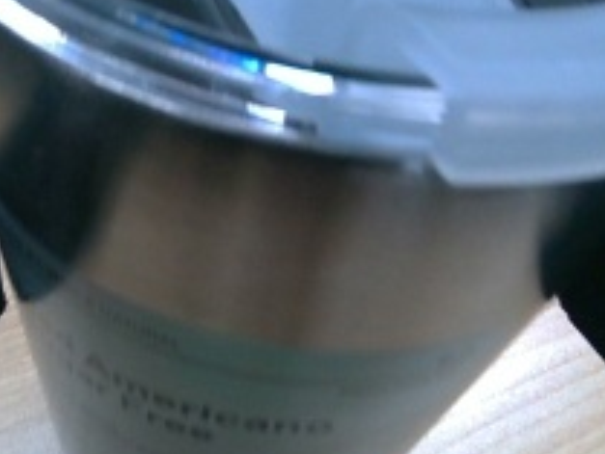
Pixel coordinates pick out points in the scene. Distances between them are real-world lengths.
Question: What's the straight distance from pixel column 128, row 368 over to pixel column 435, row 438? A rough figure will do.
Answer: 16 cm

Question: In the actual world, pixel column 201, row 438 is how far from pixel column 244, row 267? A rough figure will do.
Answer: 4 cm

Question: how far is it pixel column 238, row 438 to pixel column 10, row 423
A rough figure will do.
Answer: 12 cm

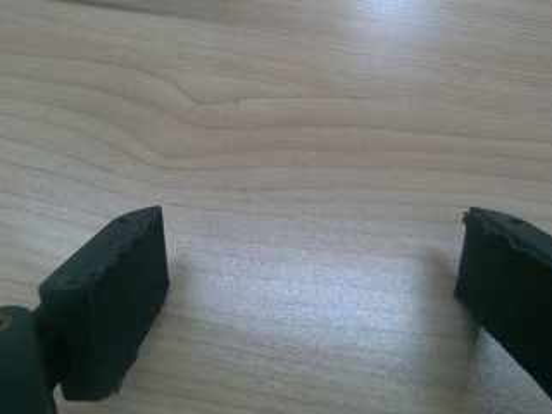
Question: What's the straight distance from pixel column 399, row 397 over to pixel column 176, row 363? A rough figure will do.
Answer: 6 cm

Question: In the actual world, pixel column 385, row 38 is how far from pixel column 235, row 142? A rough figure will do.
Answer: 8 cm

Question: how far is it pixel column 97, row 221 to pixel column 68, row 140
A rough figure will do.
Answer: 4 cm

